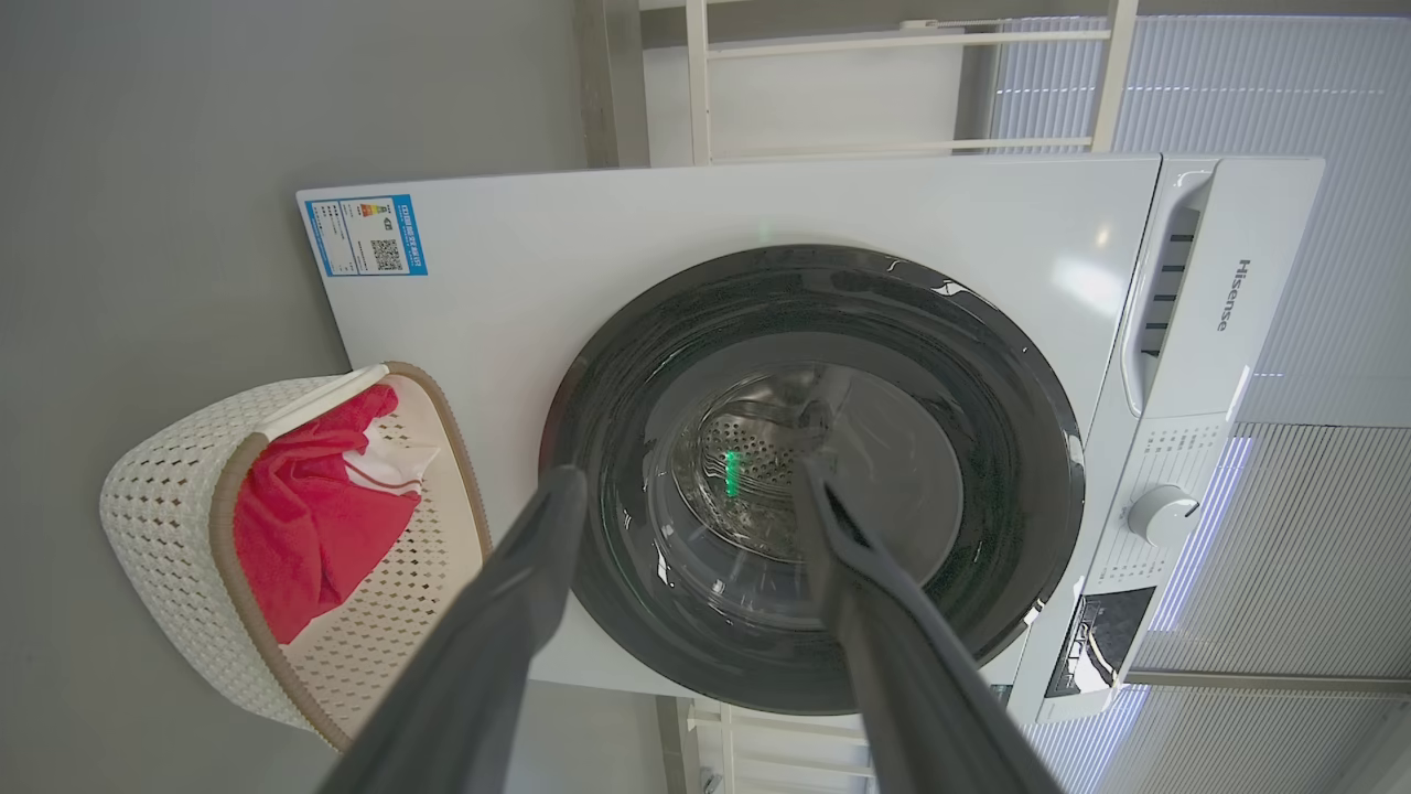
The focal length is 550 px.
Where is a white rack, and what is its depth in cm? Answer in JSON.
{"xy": [1119, 31], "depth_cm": 83.9}
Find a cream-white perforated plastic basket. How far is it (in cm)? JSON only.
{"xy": [375, 635], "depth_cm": 49.3}
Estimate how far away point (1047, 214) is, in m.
0.369
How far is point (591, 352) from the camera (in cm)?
42.9
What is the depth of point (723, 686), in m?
0.548
